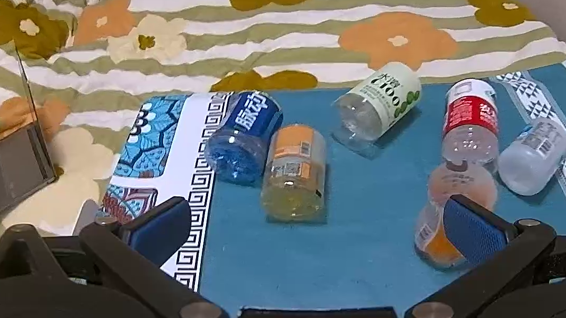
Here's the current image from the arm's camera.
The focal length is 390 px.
After an up-down flip of the picture, where would the green-label cup at (378, 103) sit relative to the blue cup at (246, 138): right or left?
[A] left [B] right
Answer:
B
If you slide a card upward over the picture from the bottom, which of the green-label cup at (378, 103) or the grey-white cup at (534, 156) disappears later?
[A] the green-label cup [B] the grey-white cup
Answer:
A
Which way should I push the red-label cup at (470, 125) to get it closer to the yellow-orange cup at (295, 175): left or right, from the camera's view?
[A] right [B] left
Answer:
B
To move the view from the red-label cup at (470, 125) over to the grey laptop at (12, 172), should the frame pan left or right?
[A] left [B] right
Answer:
A
If you walked around to the far side and faced the camera, would the yellow-orange cup at (295, 175) be on your right or left relative to the grey laptop at (12, 172)?
[A] left [B] right
Answer:
A
To get the grey-white cup at (534, 156) out of the picture by the longest sideways route, do I slide it right or left?
[A] left [B] right
Answer:
A
